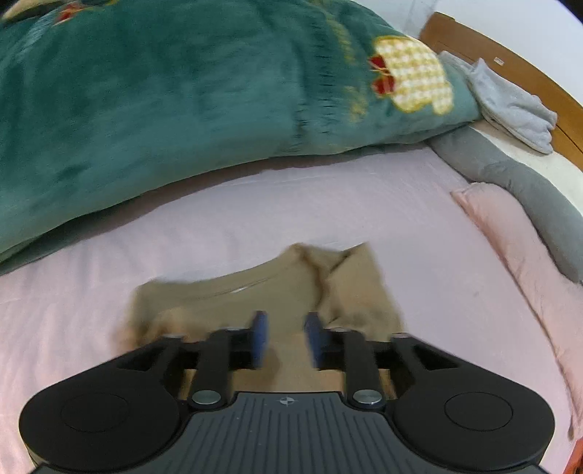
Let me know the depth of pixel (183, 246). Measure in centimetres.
30.2
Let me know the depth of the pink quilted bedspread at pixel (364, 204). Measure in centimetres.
43.2
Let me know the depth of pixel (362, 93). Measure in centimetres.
36.4
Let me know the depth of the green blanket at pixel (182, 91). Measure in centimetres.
23.1
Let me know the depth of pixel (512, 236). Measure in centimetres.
46.1
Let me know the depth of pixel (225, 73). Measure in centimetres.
25.1
